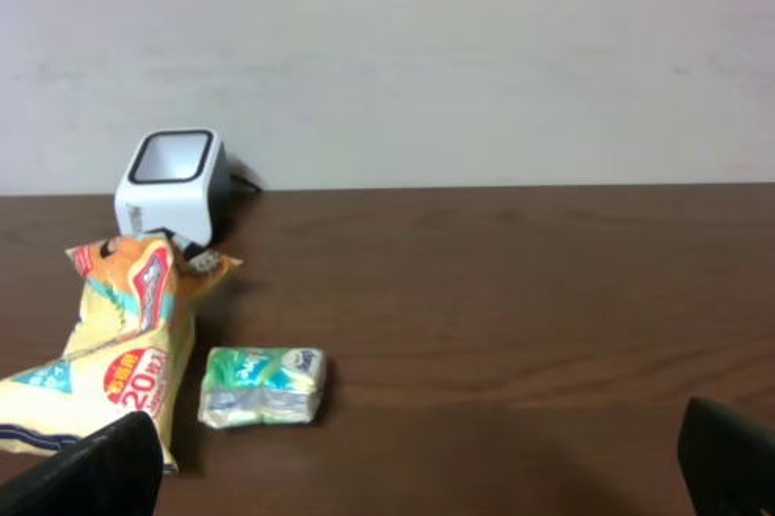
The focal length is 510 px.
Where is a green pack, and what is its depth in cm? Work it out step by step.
Pixel: (264, 386)
Opposite edges: (202, 387), (324, 390)
Apparent size = sqrt((324 - 202)^2 + (390 - 387)^2) = 122 px
Actual size ≈ 7.0 cm
Depth = focal length * actual size / apparent size = 510 * 7.0 / 122 = 29.3 cm
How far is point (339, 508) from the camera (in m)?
0.264
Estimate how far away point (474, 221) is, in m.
0.541
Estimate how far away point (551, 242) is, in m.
0.497
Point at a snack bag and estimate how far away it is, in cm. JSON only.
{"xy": [101, 348], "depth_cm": 28.5}
